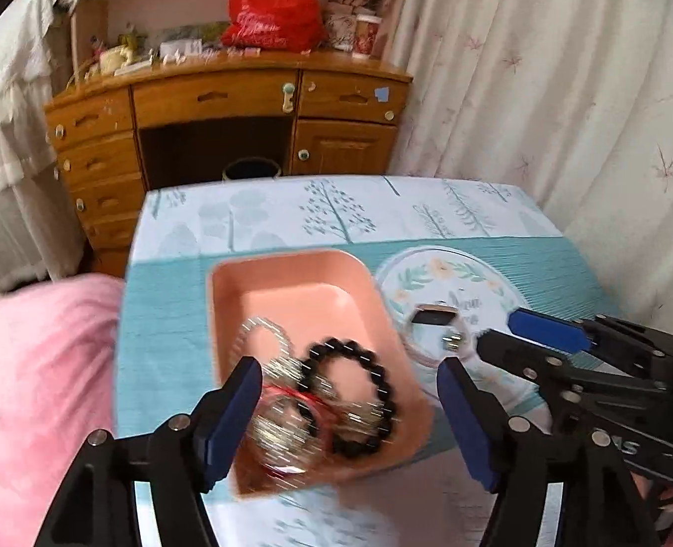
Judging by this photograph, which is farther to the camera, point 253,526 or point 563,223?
point 563,223

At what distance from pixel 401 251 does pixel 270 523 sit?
0.970ft

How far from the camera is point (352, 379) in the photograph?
0.232 m

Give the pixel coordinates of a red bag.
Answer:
(273, 12)

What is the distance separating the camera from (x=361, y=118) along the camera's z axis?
0.874 metres

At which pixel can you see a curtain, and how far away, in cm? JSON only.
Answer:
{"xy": [571, 96], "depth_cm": 37.4}

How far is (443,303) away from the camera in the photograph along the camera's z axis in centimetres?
30.1

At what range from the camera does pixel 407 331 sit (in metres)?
0.272

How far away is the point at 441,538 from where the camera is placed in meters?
0.152

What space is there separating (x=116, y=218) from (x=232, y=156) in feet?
1.810

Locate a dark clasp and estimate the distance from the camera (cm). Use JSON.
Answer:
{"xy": [435, 318], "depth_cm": 27.1}

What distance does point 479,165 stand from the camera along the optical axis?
673 mm

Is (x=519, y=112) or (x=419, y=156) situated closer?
(x=519, y=112)

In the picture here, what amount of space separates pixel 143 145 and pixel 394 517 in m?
1.050

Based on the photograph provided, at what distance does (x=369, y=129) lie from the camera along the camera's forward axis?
2.980 feet

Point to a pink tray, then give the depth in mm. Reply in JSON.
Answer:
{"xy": [298, 295], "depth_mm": 278}

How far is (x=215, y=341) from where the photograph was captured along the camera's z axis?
0.627 feet

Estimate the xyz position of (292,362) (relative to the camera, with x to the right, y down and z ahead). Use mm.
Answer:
(-33, 65, 218)

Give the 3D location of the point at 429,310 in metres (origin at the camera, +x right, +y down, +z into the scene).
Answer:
(0.083, 0.033, 0.263)

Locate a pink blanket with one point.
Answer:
(25, 370)

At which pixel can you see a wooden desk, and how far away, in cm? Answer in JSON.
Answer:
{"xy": [223, 111], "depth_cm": 75.3}

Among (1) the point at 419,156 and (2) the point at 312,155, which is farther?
(2) the point at 312,155

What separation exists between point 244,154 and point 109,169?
0.585 m
